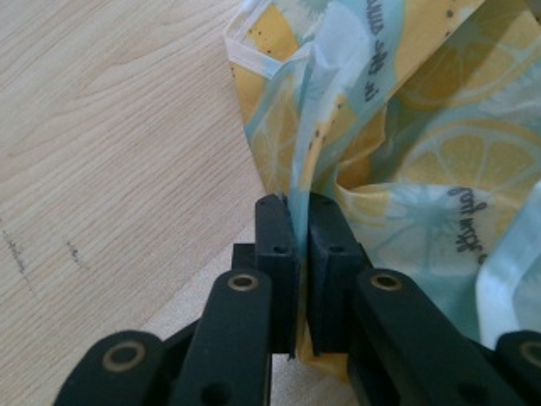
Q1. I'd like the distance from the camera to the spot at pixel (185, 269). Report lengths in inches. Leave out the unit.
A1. 5.1

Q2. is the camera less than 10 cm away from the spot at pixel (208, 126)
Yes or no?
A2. No.

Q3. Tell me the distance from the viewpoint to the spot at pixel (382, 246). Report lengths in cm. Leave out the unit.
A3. 10.2

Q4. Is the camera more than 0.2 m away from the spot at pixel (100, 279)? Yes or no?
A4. No.

